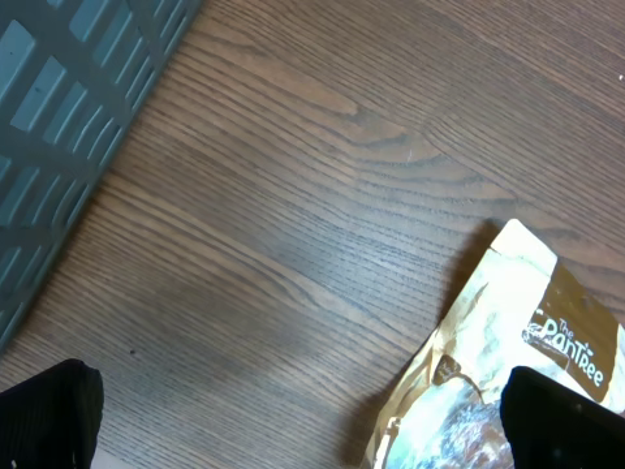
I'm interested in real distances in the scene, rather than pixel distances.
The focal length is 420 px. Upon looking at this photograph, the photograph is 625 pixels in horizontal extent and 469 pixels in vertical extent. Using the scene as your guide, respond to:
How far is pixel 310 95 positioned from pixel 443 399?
21.4 centimetres

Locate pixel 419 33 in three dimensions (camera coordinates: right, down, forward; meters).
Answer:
(0.076, -0.143, 0.302)

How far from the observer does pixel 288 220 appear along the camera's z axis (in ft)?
0.94

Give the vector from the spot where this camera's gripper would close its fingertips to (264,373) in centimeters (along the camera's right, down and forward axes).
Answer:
(-2.8, 5.9, 18.7)

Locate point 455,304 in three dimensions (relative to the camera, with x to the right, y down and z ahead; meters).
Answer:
(0.093, 0.046, 0.279)

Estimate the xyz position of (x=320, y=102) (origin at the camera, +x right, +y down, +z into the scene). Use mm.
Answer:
(6, -91, 291)

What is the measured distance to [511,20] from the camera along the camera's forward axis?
1.019 ft

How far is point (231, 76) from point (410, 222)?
0.520 ft

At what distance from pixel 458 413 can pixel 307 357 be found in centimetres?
10.0

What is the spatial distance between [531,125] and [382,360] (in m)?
0.20

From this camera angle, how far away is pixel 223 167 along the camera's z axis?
0.28 metres

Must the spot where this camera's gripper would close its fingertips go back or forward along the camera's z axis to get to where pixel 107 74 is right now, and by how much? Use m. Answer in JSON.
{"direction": "forward", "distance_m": 0.097}

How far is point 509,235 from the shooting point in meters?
0.28

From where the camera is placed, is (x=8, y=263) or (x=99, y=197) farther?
(x=99, y=197)

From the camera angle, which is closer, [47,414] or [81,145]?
[47,414]

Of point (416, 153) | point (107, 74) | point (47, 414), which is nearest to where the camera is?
point (47, 414)

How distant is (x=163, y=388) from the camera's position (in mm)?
274

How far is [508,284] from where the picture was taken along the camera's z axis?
0.27 m

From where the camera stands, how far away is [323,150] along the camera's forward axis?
0.954 feet

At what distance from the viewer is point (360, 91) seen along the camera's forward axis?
29.5 centimetres

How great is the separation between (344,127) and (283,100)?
1.79 inches

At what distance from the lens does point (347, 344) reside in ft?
0.95

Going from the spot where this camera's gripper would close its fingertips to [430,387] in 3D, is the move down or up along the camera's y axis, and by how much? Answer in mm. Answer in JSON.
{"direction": "down", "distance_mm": 64}

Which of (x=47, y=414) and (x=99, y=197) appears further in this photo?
(x=99, y=197)

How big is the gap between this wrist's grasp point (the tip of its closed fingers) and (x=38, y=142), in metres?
0.14

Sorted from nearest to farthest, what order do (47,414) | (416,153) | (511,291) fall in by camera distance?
1. (47,414)
2. (511,291)
3. (416,153)

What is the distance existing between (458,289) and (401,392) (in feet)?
0.27
